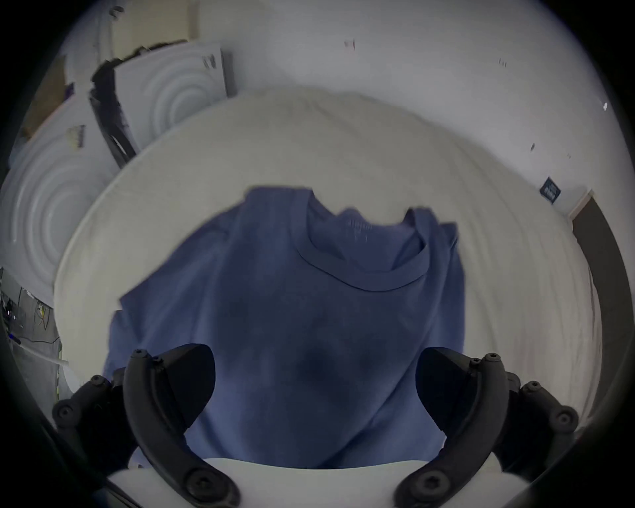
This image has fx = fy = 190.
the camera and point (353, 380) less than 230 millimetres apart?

Yes

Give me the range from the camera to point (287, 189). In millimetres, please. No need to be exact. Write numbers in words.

Two hundred twenty-eight millimetres

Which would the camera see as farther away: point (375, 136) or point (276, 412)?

Point (375, 136)

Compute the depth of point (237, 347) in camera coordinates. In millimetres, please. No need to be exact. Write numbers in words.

One hundred twenty-nine millimetres

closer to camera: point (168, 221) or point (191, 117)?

Point (168, 221)

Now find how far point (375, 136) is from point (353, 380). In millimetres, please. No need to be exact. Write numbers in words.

Four hundred twenty-one millimetres

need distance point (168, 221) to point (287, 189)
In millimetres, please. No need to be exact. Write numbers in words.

One hundred seventy-two millimetres

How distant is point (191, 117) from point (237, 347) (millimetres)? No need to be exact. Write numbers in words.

Six hundred sixty-seven millimetres

